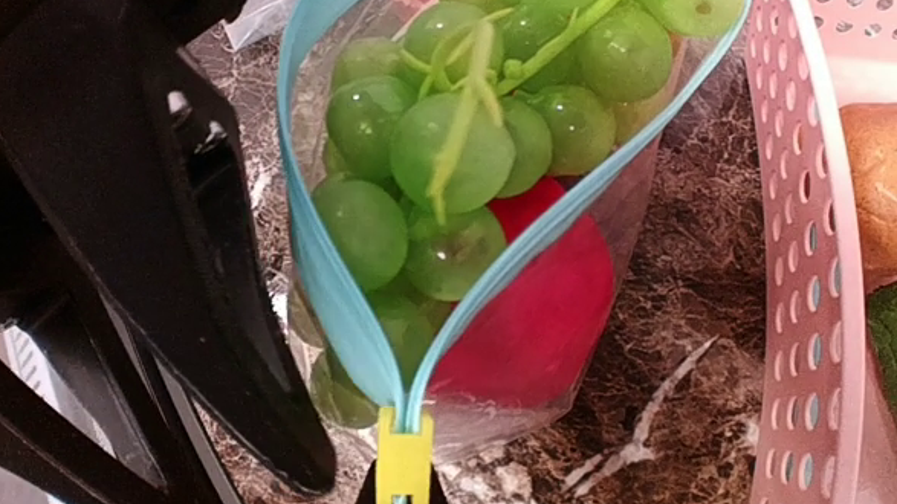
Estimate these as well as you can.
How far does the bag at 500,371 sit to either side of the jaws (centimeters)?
2.0 cm right
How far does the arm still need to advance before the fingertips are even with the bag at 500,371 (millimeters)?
16 mm
